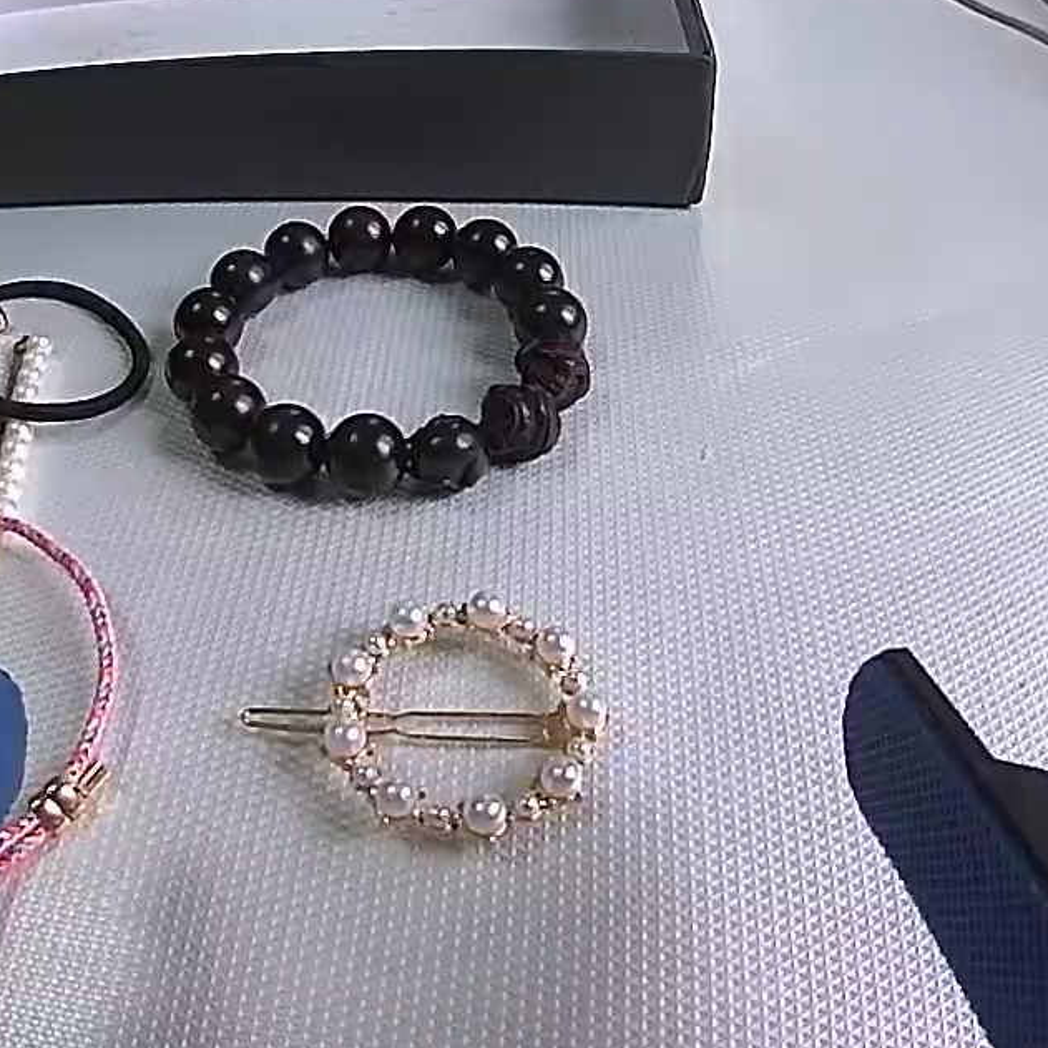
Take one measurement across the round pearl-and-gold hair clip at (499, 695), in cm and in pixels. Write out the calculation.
Physical size ≈ 3.8 cm
Edge pixels: (356, 791), (577, 643)
Size in pixels = √((577 - 356)² + (791 - 643)²) = 266 px
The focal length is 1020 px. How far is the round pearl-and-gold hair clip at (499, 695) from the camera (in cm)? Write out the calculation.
Depth = focal length · physical size / size in pixels = 1020 · 3.8 / 266 = 14.6 cm
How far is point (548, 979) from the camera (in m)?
0.11
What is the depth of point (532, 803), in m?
0.13
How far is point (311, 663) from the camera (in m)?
0.15
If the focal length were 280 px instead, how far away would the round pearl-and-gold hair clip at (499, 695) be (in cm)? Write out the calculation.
Depth = focal length · physical size / size in pixels = 280 · 3.8 / 266 = 4.0 cm
